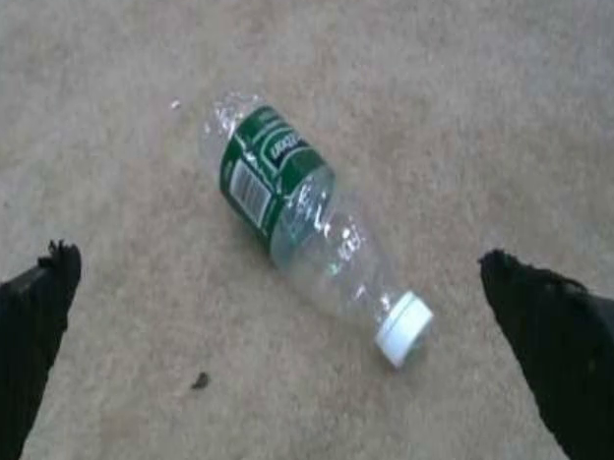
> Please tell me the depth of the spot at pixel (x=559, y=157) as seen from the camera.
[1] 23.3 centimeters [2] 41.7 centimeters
2
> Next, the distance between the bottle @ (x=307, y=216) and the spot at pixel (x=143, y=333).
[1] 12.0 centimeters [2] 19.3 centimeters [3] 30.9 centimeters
1
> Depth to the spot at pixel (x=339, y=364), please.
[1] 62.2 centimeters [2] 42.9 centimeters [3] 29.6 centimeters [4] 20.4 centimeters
3
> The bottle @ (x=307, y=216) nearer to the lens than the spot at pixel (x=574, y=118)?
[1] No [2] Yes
2
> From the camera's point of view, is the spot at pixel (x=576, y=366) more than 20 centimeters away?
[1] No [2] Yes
1
